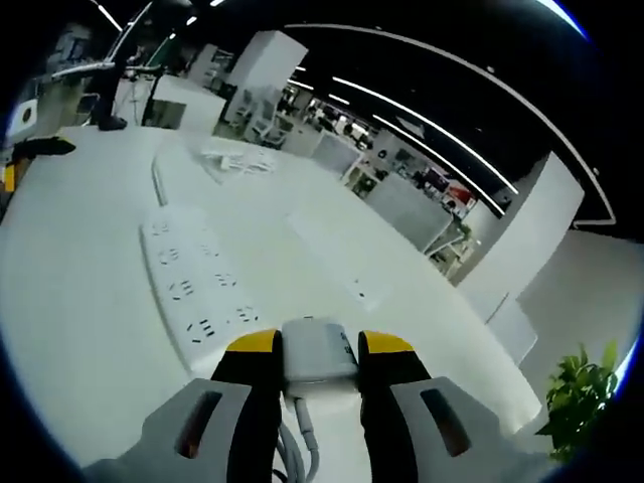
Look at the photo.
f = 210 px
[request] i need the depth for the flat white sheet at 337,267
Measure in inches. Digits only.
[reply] 15.7
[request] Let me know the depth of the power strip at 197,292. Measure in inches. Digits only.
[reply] 6.7
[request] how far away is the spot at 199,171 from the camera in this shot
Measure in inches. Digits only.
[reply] 15.6
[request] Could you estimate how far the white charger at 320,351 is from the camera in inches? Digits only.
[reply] 3.6
